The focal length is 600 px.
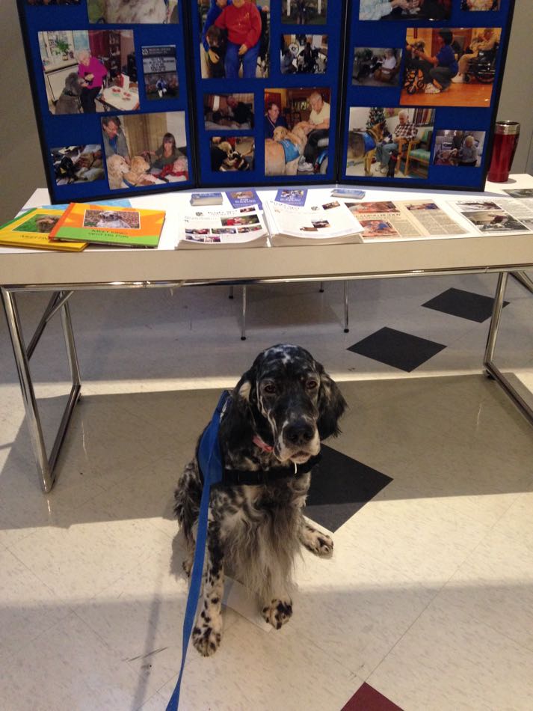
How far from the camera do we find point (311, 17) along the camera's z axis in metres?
1.90

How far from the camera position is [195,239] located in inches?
64.6

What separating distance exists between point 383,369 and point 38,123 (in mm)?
1616

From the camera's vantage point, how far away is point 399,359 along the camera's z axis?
268 centimetres

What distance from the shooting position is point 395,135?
207 cm

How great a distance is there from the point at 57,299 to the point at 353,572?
1.30 metres

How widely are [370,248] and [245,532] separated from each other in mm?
824

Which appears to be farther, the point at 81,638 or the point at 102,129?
the point at 102,129

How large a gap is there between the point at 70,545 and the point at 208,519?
54 centimetres

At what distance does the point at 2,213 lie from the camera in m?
3.20

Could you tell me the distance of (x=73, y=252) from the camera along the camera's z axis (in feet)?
5.24

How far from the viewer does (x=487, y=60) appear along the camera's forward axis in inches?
74.9

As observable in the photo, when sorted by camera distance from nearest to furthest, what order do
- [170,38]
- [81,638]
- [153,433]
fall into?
[81,638]
[170,38]
[153,433]

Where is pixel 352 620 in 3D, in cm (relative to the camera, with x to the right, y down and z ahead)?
(21, 66, 150)

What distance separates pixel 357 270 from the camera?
1.69m

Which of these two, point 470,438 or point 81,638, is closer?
point 81,638

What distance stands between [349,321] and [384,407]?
30.1 inches

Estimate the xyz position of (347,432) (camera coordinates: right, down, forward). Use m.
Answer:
(0.30, 0.28, 2.20)

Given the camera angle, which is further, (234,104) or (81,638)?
(234,104)

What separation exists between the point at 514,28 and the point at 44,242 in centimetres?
309

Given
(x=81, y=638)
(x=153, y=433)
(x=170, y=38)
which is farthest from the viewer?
(x=153, y=433)

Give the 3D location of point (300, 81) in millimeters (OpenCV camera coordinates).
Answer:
(113, -901, 1985)

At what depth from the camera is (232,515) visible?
4.84ft
